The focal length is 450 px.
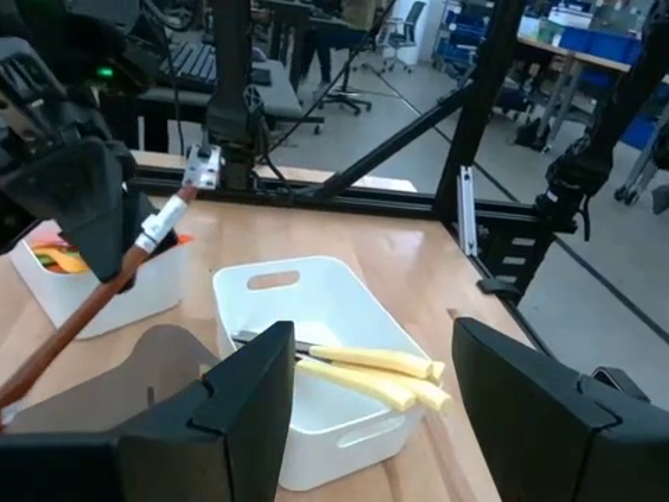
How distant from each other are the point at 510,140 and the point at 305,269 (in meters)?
5.088

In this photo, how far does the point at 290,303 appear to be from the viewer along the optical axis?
49.0cm

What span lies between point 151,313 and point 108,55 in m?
0.250

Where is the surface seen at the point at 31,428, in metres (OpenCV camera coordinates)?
(-0.203, 0.119, 0.295)

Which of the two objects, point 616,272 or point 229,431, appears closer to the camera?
point 229,431

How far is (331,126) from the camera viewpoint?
13.473 ft

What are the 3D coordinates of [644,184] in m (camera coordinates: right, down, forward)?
(2.633, -0.561, 3.840)

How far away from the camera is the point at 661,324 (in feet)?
7.588

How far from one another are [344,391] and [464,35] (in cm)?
593.3

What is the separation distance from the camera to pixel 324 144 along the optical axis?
11.943ft

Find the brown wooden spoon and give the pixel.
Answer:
[88, 310]

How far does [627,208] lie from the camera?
378.0 cm

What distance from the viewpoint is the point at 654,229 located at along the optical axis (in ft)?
11.394

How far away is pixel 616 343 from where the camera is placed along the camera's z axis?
2.117 m

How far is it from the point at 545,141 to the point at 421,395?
16.868 ft

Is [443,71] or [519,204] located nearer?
[519,204]

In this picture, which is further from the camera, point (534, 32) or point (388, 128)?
point (534, 32)

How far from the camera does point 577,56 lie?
13.695 feet
